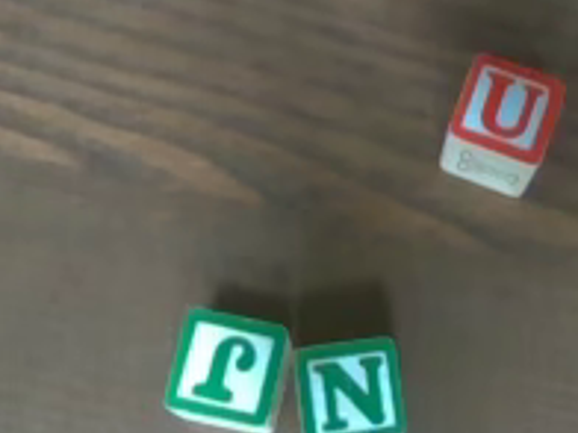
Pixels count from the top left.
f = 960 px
how far away is point [258, 310] from the camera in this shot
Answer:
12.2 inches
Does the gap between the lens and point [175, 216] exceed 20 inches? Yes or no?
Answer:
no
How far back from the lens is point [370, 42]?
Answer:
13.3 inches
Depth reading at point [399, 169]?
Answer:
12.7 inches
